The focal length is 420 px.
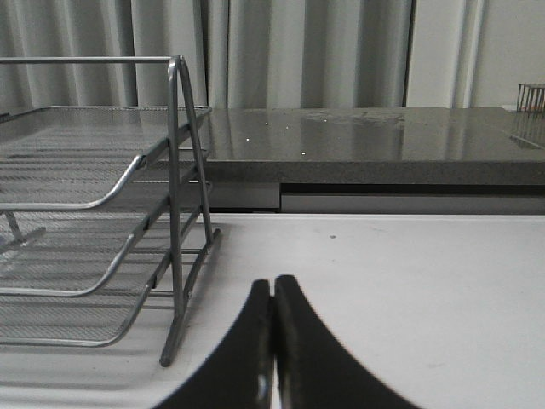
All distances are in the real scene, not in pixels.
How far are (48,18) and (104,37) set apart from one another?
0.575ft

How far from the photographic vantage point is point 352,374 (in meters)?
0.07

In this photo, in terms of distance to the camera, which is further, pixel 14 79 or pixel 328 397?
pixel 14 79

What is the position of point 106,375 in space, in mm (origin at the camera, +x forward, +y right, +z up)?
(378, -145, -161)

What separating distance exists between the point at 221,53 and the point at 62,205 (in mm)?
991

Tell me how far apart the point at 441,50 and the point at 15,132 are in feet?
3.47

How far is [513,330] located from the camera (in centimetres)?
42.6

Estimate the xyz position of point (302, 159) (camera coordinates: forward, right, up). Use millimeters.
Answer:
(690, 54, 57)

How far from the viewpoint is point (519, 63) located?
45.75 inches

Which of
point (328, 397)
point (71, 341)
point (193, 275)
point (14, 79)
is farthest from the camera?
point (14, 79)

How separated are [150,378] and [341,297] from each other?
0.732ft

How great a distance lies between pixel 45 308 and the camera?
18.16 inches

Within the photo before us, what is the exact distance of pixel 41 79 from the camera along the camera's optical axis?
1300 millimetres

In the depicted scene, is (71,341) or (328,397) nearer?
(328,397)

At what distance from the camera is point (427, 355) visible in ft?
1.29

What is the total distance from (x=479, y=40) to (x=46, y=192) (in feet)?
3.83

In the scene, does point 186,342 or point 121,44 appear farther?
point 121,44

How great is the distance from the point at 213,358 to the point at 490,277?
530mm

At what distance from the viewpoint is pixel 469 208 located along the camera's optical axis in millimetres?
696

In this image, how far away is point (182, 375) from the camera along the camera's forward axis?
1.232ft

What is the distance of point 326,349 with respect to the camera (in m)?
0.08

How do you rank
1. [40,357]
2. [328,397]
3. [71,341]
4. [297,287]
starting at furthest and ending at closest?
[40,357] > [71,341] > [297,287] > [328,397]

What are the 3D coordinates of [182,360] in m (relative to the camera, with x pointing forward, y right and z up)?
(0.394, -0.081, -0.154)
